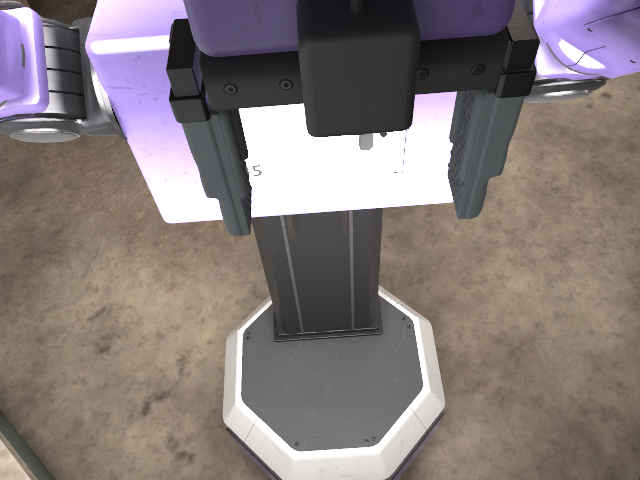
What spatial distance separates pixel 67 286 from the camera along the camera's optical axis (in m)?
1.74

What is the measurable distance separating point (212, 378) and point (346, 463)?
1.656 ft

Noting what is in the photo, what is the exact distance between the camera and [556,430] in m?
1.42

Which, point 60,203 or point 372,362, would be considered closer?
point 372,362

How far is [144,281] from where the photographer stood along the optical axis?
5.699ft

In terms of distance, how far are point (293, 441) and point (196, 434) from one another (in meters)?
0.38

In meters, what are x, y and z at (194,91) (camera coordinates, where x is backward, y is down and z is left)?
(-0.198, -0.051, 0.043)

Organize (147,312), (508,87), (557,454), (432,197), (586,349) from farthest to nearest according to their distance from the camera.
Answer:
(147,312) → (586,349) → (557,454) → (432,197) → (508,87)

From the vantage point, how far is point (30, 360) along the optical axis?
1.61 m

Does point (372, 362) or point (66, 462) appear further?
point (66, 462)

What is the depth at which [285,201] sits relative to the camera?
2.073 ft

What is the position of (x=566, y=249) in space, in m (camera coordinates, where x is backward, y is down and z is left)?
(-1.719, 0.028, -0.729)

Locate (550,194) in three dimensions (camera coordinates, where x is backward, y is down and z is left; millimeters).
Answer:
(-1839, -144, -729)

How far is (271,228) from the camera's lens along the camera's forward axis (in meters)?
0.99

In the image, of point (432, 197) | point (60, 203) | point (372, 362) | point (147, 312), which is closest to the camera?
point (432, 197)

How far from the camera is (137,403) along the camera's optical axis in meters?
1.52

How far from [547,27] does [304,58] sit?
1.218 ft

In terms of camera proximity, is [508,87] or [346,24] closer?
[346,24]

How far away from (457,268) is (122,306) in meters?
0.98

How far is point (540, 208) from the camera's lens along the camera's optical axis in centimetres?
181.0

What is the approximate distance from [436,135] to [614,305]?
4.230ft

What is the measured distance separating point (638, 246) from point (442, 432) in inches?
32.64

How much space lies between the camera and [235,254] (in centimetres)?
177.5
